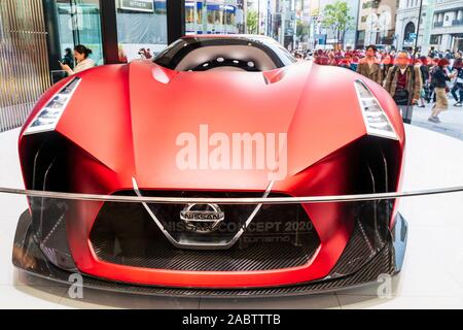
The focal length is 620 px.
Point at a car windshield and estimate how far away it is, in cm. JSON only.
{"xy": [224, 55], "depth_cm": 482.8}
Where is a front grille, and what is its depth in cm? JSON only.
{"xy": [248, 254], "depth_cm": 313.5}
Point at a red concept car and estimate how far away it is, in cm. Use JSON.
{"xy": [211, 162], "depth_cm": 310.9}
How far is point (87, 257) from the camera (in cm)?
312.0
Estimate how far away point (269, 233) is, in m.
3.14
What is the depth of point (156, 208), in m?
3.07
